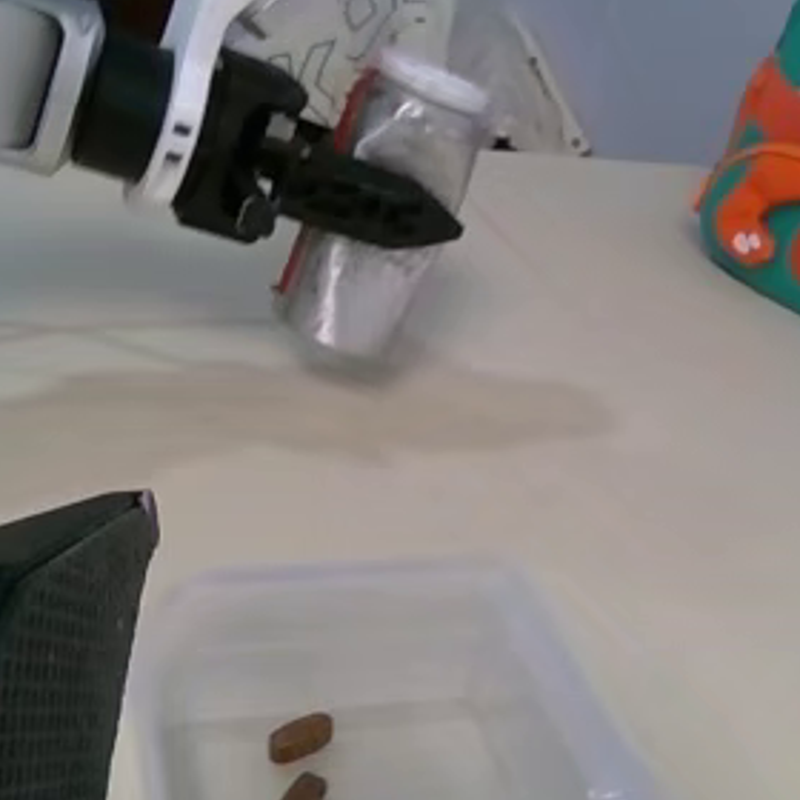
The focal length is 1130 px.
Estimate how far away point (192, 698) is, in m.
0.306
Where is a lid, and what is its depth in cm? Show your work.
Pixel: (430, 81)
Edge pixels: (379, 60), (486, 106)
Apparent span = sqrt((486 - 379)^2 + (106 - 60)^2) = 116 px
Physical span ≈ 4.4 cm
Depth = focal length * physical span / apparent span = 1130 * 4.4 / 116 = 42.9 cm
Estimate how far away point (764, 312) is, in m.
0.644
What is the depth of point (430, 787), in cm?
29.7
